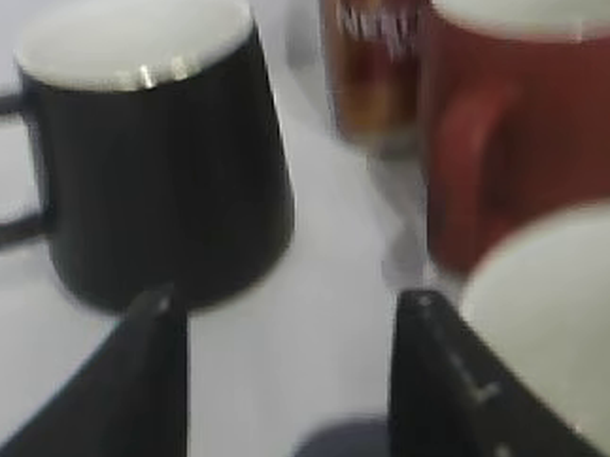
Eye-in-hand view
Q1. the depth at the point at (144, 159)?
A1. Maybe 11.1 in.

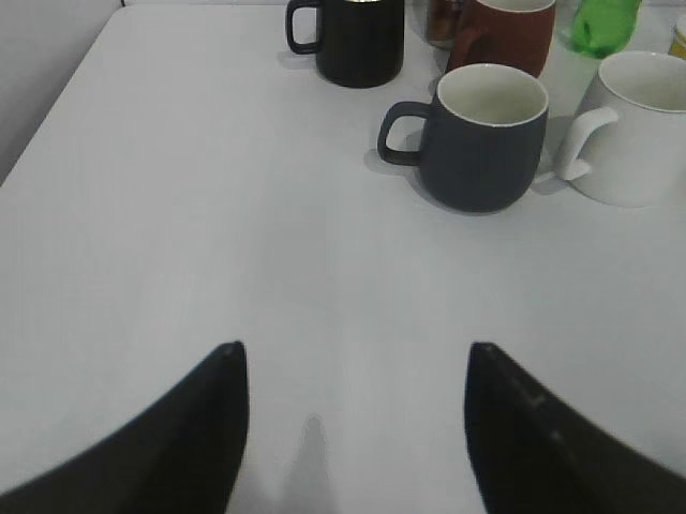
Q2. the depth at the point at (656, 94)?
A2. Maybe 16.3 in.

